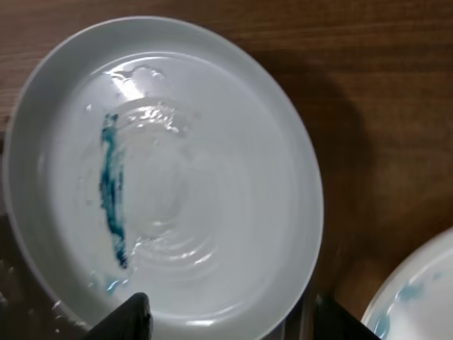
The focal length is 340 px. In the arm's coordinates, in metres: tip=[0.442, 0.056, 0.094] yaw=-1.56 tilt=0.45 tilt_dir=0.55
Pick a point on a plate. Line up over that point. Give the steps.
Plate: pixel (164, 188)
Spot straight below the gripper: (271, 243)
Offset right in the picture ≈ -0.062 m
Offset up in the picture ≈ 0.028 m
Picture right, in the arm's axes = (cos(yaw), sin(yaw)) = (cos(-1.56), sin(-1.56)) = (0.011, -1.000)
Picture up, in the arm's axes = (-sin(yaw), cos(yaw)) = (1.000, 0.011)
Move = offset right * picture right + offset up * picture up = -0.062 * (0.011, -1.000) + 0.028 * (1.000, 0.011) = (0.027, 0.062) m
Target = tip + move = (0.442, 0.056) + (0.027, 0.062) = (0.469, 0.118) m
Distance to move = sqrt(0.027^2 + 0.062^2) = 0.068 m
Lined up before the move (within 0.02 m)? 0.068 >= 0.02, so no
